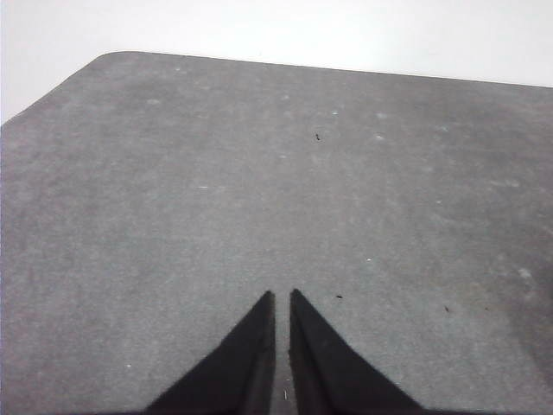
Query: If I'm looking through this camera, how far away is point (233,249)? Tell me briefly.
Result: Point (233,249) is at a depth of 29.4 centimeters.
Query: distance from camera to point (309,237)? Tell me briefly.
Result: The depth of point (309,237) is 31.3 centimeters.
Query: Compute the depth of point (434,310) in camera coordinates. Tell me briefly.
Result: The range from the camera to point (434,310) is 26.2 centimeters.
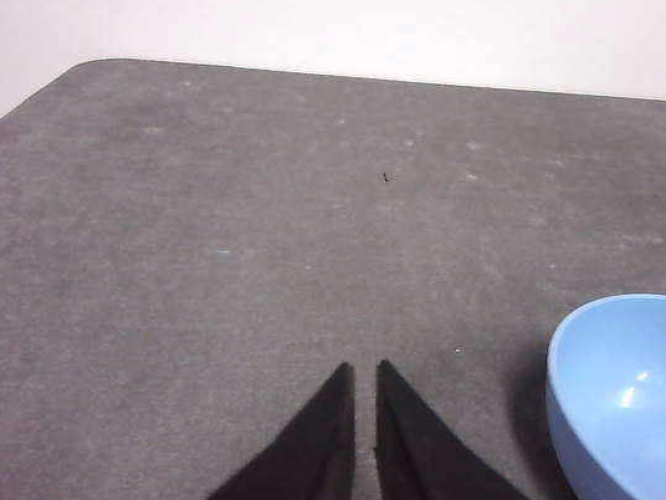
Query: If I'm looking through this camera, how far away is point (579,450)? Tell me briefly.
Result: Point (579,450) is at a depth of 19.7 centimeters.
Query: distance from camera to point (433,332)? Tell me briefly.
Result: The depth of point (433,332) is 31.3 centimeters.
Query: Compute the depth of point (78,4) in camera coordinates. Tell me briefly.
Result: The range from the camera to point (78,4) is 66.2 centimeters.
